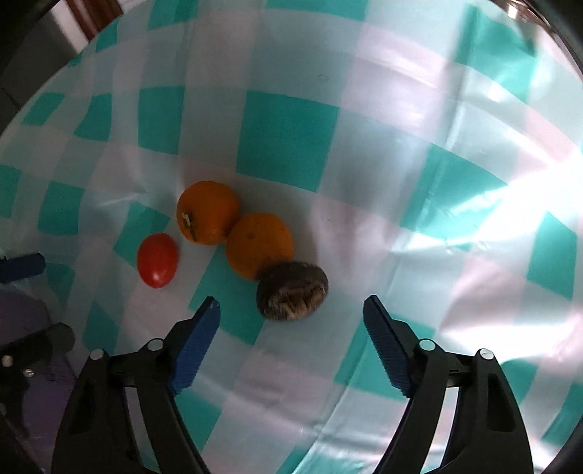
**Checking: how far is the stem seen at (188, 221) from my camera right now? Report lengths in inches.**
4.9

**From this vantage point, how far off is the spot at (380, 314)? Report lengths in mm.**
93

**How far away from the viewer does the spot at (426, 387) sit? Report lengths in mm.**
51

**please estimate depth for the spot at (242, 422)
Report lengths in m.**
0.112

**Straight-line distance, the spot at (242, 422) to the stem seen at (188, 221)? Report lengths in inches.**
5.4

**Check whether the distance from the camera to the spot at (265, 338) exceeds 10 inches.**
no

